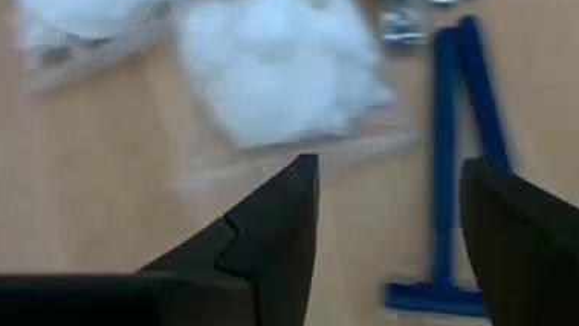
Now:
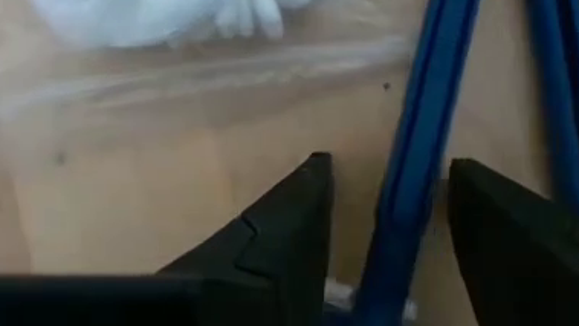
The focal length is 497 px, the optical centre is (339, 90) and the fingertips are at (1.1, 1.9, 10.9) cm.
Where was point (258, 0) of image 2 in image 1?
[337, 116]
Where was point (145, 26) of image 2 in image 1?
[284, 132]
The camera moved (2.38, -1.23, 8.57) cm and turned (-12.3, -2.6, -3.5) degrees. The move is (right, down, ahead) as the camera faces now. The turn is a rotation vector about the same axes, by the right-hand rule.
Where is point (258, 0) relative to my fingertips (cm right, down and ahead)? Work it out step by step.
In image 1: (337, 116)
Lens distortion: small
Corrected for the turn = (337, 116) rotated by (12.3, 2.6, 3.5) degrees = (361, 9)
Parallax in x = 361 − 258 = 103 px
Pixels from centre = 361 − 339 = 22 px
Depth = (focal length × move right − pixels from centre × move ahead) / parallax = (497 × 2.38 − 22 × 8.57) / 103 = (1182.86 − 188.54) / 103 = 994.32 / 103 = 9.7 cm
Right of the camera = (x − centre x) × depth / focal length = (258 − 339) × 9.7 / 497 = -1.6 cm
Down from the camera = (y − centre y) × depth / focal length = (0 − 90) × 9.7 / 497 = -1.8 cm
From the fingertips = (right, down, depth) − fingertips = (-1.6, -1.8, 9.7) − (1.1, 1.9, 10.9) = (-2.7, -3.7, -1.2) cm
Is that point where the fingertips would close? no
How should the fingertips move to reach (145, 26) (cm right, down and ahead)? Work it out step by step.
In image 1: (284, 132)
Lens distortion: small
Corrected for the turn = (284, 132) rotated by (12.3, 2.6, 3.5) degrees = (307, 22)
Parallax in x = 307 − 145 = 162 px
Pixels from centre = 307 − 339 = -32 px
Depth = (focal length × move right − pixels from centre × move ahead) / parallax = (497 × 2.38 − (-32) × 8.57) / 162 = (1182.86 − (-274.24)) / 162 = 1457.1 / 162 = 9.0 cm
Right of the camera = (x − centre x) × depth / focal length = (145 − 339) × 9.0 / 497 = -3.5 cm
Down from the camera = (y − centre y) × depth / focal length = (26 − 90) × 9.0 / 497 = -1.2 cm
From the fingertips = (right, down, depth) − fingertips = (-3.5, -1.2, 9.0) − (1.1, 1.9, 10.9) = (-4.6, -3.1, -1.9) cm
Is that point where the fingertips would close? no
